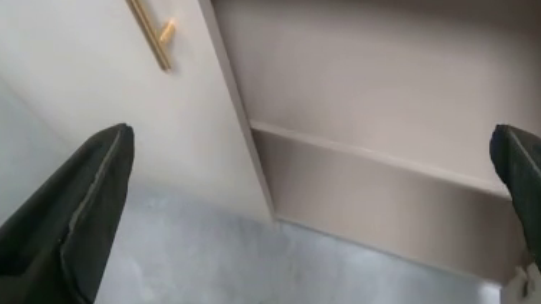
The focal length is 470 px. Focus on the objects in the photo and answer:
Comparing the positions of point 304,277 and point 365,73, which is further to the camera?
point 304,277

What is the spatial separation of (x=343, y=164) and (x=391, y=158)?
30.0 centimetres

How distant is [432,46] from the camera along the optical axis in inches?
23.35

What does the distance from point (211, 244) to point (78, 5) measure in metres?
0.581

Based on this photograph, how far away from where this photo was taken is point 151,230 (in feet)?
3.155

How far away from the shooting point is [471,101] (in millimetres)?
547

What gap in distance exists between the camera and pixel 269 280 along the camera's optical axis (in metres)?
0.883

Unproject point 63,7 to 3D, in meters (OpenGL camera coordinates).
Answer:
(-0.204, 0.143, -0.466)

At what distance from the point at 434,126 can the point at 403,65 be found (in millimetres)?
95

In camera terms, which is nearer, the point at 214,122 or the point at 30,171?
the point at 214,122

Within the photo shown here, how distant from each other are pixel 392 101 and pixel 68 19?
370 mm

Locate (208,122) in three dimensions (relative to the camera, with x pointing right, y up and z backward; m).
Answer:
(-0.075, 0.036, -0.574)

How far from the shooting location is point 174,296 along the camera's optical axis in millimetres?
894

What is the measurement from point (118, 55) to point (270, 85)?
0.184m

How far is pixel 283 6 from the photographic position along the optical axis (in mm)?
652

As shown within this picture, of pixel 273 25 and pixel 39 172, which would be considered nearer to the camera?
pixel 273 25

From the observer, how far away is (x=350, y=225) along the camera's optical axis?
2.545 feet

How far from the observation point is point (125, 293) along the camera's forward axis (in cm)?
91.1

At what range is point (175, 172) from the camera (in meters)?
0.770

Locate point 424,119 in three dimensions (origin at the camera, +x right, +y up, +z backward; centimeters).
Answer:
(17.9, 3.8, -54.5)

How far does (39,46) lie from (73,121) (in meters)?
0.195
